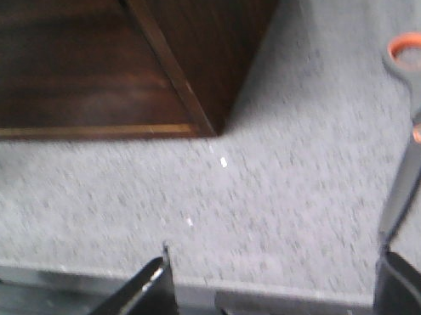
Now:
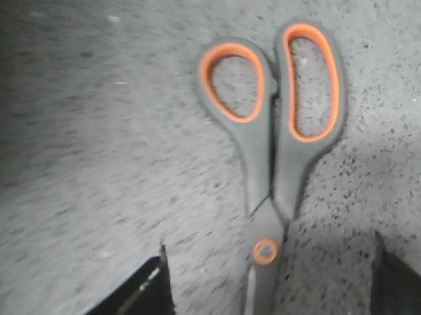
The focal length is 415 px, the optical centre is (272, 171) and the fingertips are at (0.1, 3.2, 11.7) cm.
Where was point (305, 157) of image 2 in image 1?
out of view
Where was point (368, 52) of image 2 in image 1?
out of view
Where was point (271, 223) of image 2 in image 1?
out of view
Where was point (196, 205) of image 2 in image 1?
[374, 118]
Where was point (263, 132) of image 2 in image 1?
out of view
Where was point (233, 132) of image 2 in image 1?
[406, 78]
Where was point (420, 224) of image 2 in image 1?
out of view
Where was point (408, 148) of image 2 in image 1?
out of view
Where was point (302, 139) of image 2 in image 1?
out of view
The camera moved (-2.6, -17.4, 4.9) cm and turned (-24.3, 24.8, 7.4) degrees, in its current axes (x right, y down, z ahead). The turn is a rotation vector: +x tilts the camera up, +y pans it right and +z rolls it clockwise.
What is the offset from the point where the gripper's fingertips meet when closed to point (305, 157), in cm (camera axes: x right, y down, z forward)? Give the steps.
Same point in image 1: out of view, so can't triangulate
Depth ≈ 20.1 cm
Right of the camera = (x − centre x) × depth / focal length = (305 − 272) × 20.1 / 415 = 1.6 cm
Down from the camera = (y − centre y) × depth / focal length = (157 − 171) × 20.1 / 415 = -0.7 cm
From the fingertips = (right, down, depth) − fingertips = (1.6, -0.7, 20.1) − (0.1, 3.2, 11.7) = (1.5, -3.9, 8.4) cm
Between the fingers? no
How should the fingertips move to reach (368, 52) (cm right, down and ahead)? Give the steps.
Same point in image 1: out of view, so can't triangulate
Depth ≈ 23.0 cm
Right of the camera = (x − centre x) × depth / focal length = (368 − 272) × 23.0 / 415 = 5.3 cm
Down from the camera = (y − centre y) × depth / focal length = (52 − 171) × 23.0 / 415 = -6.6 cm
From the fingertips = (right, down, depth) − fingertips = (5.3, -6.6, 23.0) − (0.1, 3.2, 11.7) = (5.2, -9.8, 11.3) cm
Between the fingers? no
